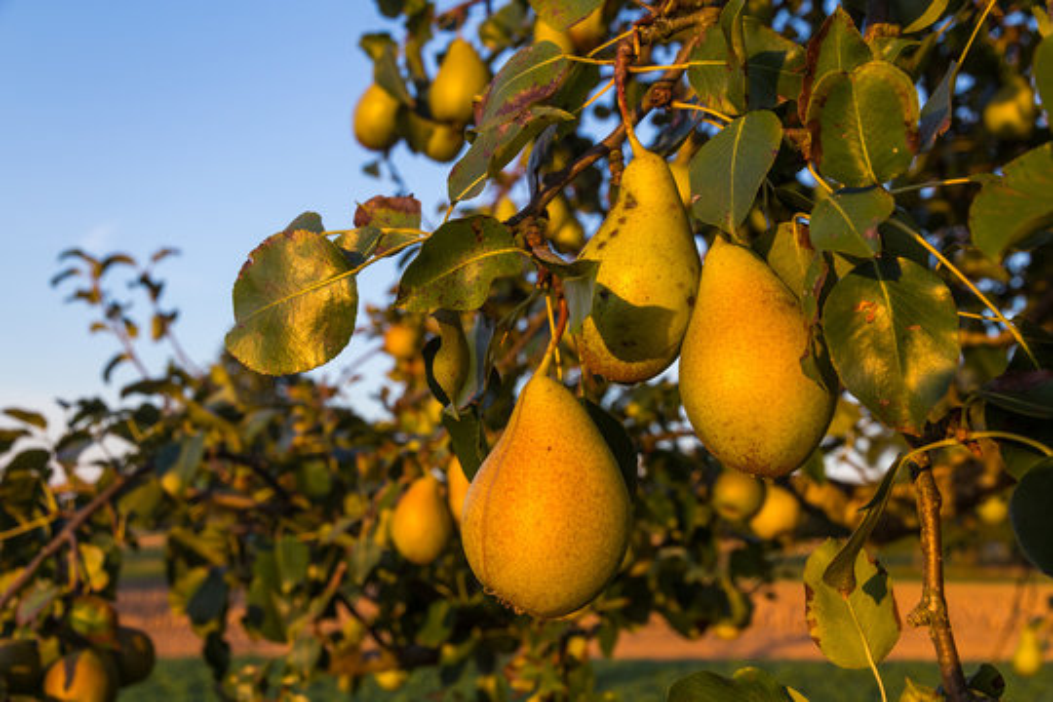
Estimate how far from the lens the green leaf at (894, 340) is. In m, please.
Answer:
About 0.533 m.
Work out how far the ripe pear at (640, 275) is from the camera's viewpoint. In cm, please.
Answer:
The ripe pear at (640, 275) sits about 57.4 cm away.
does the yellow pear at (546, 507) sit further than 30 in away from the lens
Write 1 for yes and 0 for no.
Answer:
0
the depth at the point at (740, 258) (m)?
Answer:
Estimated at 0.598 m.
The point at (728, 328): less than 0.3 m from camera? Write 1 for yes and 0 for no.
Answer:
0
